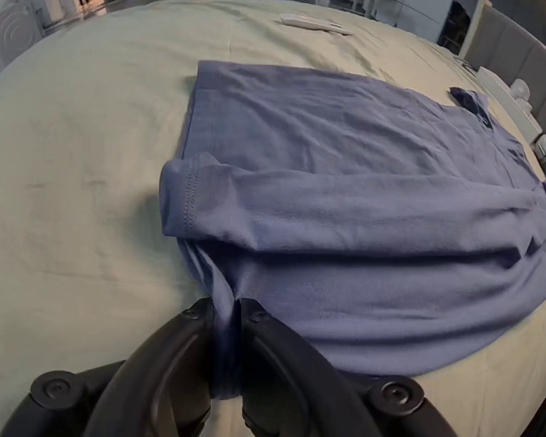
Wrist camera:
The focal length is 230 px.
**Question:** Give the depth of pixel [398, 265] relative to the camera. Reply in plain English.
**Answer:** The range from the camera to pixel [398, 265] is 0.131m.

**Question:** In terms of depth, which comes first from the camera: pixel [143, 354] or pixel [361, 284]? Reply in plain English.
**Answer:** From the camera's viewpoint, the closer of pixel [143, 354] and pixel [361, 284] is pixel [143, 354].

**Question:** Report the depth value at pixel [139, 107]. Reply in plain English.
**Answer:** From the viewpoint of this photo, pixel [139, 107] is 0.154m away.

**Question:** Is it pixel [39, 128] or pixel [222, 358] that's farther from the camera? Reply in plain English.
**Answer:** Between pixel [39, 128] and pixel [222, 358], the object deeper in the scene is pixel [39, 128].

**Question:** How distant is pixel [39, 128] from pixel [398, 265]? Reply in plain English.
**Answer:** The direct distance between pixel [398, 265] and pixel [39, 128] works out to 0.331m.

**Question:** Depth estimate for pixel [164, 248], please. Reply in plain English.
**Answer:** From where the picture was taken, pixel [164, 248] is about 0.105m away.

